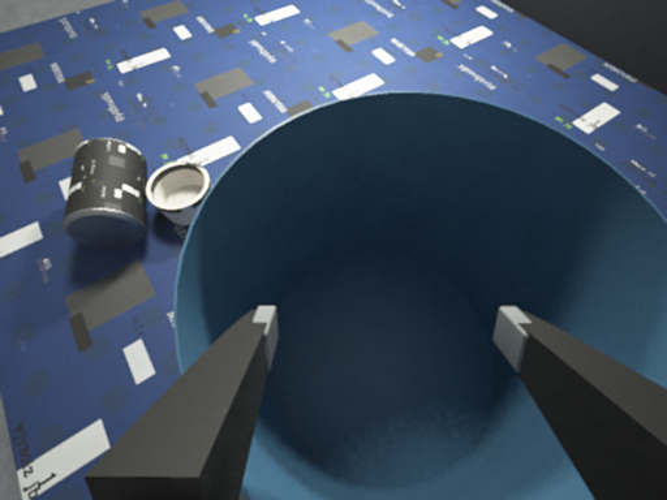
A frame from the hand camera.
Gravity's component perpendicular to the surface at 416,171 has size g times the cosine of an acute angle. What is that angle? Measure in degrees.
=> 89
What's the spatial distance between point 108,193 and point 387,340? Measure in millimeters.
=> 328
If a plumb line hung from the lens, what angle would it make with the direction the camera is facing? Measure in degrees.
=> 28
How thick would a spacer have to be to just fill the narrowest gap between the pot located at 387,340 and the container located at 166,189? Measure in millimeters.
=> 142
